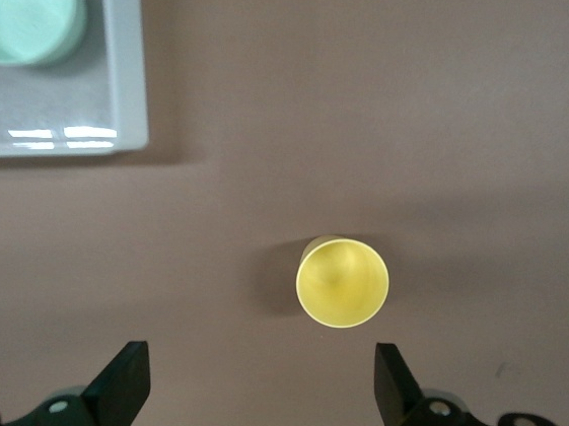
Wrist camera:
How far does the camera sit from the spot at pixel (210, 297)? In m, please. Roughly 0.402 meters
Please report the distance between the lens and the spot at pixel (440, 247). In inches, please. Roughly 15.9 inches
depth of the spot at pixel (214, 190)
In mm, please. Roughly 390 millimeters
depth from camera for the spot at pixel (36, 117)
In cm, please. Roughly 37.8 centimeters
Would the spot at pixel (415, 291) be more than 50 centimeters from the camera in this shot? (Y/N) N
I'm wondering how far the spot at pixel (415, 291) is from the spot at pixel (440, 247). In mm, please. Roughly 52 millimeters
